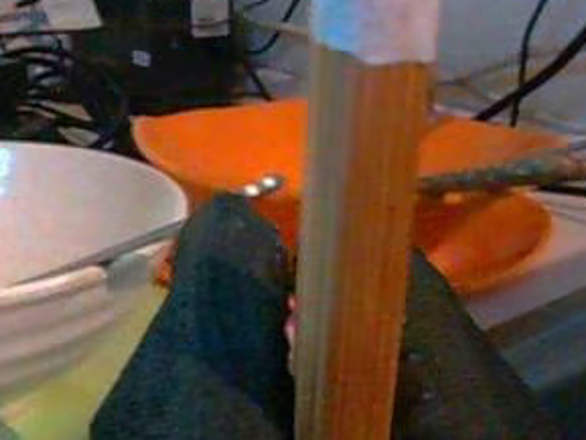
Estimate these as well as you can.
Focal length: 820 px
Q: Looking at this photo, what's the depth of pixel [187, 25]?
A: The depth is 650 millimetres.
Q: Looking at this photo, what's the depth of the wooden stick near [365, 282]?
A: The depth is 59 millimetres.
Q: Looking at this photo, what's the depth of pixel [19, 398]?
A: The depth is 232 millimetres.
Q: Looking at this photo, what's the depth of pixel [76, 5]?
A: The depth is 656 millimetres.
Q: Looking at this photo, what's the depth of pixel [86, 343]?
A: The depth is 228 millimetres.
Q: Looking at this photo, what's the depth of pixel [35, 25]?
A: The depth is 773 millimetres.
